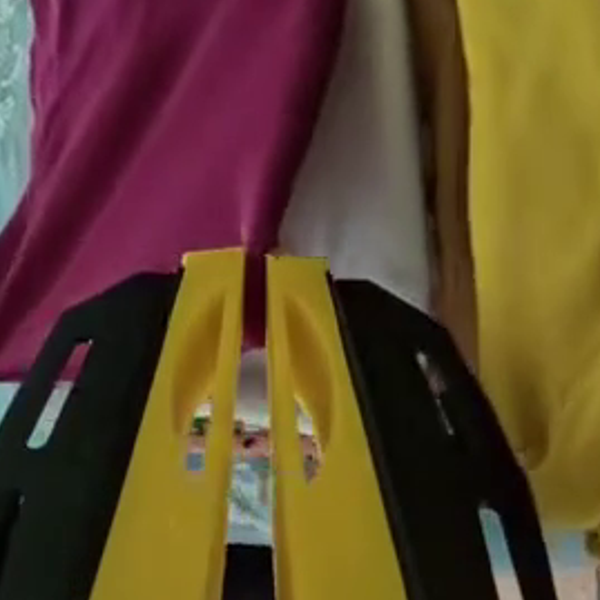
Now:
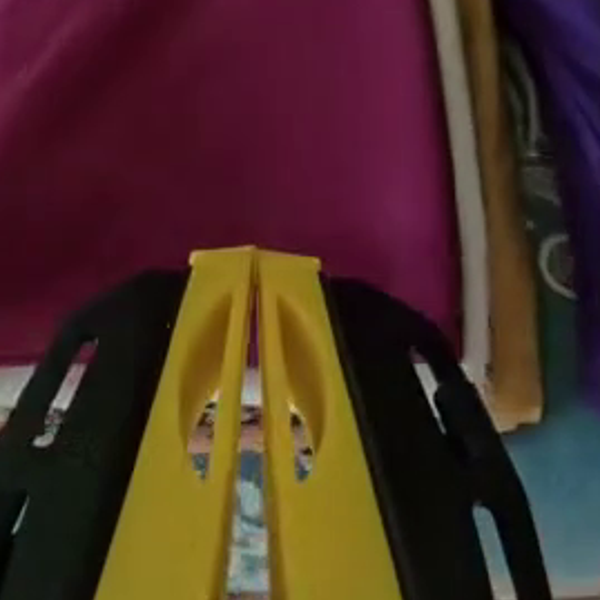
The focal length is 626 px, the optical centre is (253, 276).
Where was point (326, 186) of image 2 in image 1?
[298, 237]
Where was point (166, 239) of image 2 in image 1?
hidden
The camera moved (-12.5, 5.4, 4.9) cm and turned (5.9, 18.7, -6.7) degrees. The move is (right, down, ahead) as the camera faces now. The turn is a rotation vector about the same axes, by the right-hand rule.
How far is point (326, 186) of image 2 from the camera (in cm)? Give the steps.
Same point in image 1: (298, 237)
Lens distortion: small
Corrected for the turn = (298, 237) rotated by (-5.9, -18.7, 6.7) degrees = (91, 295)
Shift in x = 91 - 326 = -235 px
Pixels from centre = 91 - 253 = -162 px
Depth = (focal length * move right - pixels from centre * move ahead) / shift = (626 * (-12.5) - (-162) * 4.9) / (-235) = (-7825 - (-793.8)) / (-235) = -7031.2 / (-235) = 29.9 cm
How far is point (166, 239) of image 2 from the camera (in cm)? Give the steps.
Same point in image 1: hidden, so can't triangulate
Estimated depth ~ 30.8 cm
